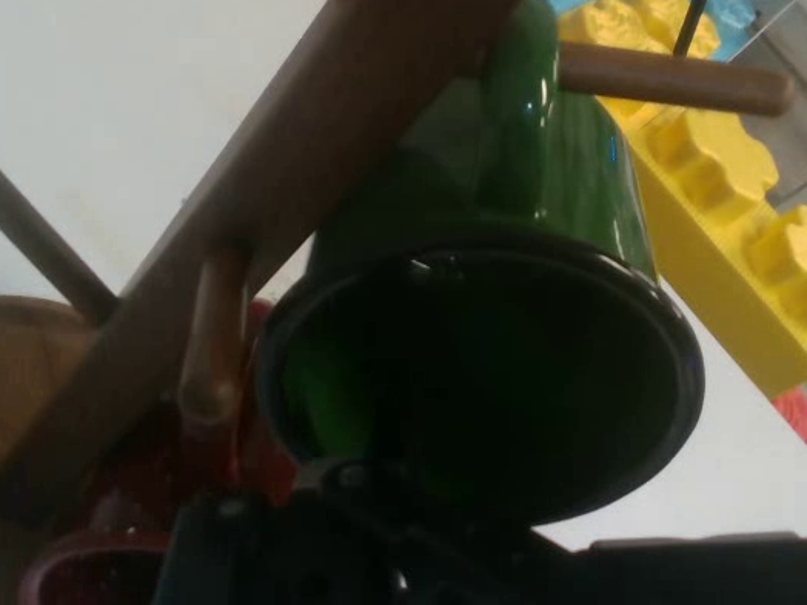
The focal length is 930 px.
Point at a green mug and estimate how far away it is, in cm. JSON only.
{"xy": [482, 244], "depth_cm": 16.9}
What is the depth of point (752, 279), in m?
0.84
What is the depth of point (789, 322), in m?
0.83
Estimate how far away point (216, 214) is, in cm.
20.2
